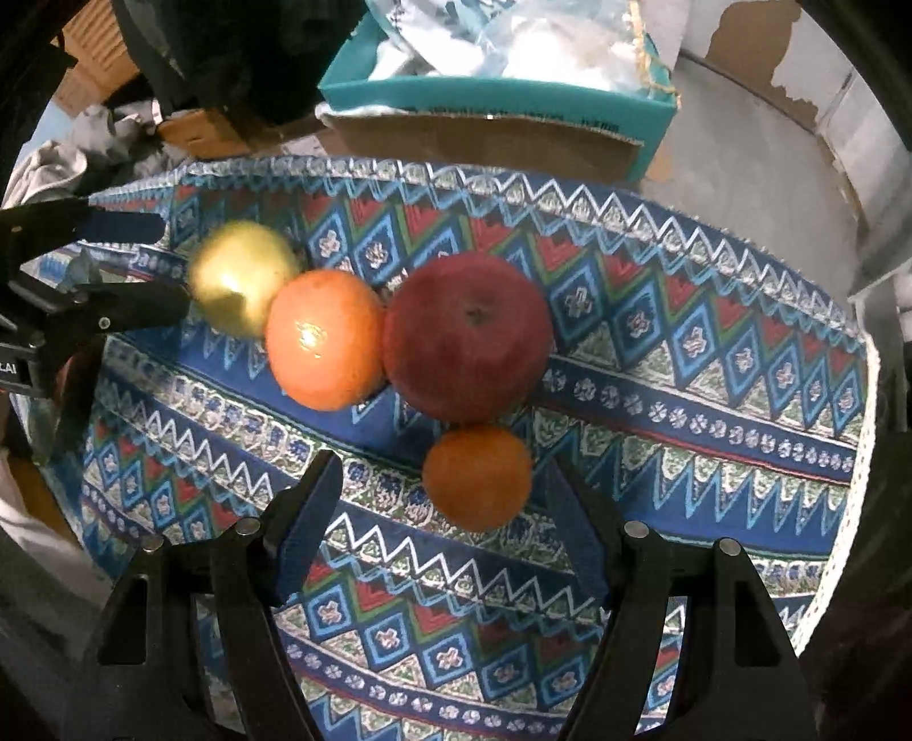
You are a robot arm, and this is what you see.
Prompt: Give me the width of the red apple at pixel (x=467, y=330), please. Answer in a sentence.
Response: The red apple at pixel (x=467, y=330) is roughly 6.4 centimetres across.

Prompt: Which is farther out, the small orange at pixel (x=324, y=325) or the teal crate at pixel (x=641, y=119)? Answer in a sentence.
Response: Between the small orange at pixel (x=324, y=325) and the teal crate at pixel (x=641, y=119), the object deeper in the scene is the teal crate.

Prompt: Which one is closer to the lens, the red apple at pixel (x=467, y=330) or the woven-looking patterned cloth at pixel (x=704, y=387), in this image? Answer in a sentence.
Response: Between the woven-looking patterned cloth at pixel (x=704, y=387) and the red apple at pixel (x=467, y=330), the nearer to the camera turns out to be the red apple.

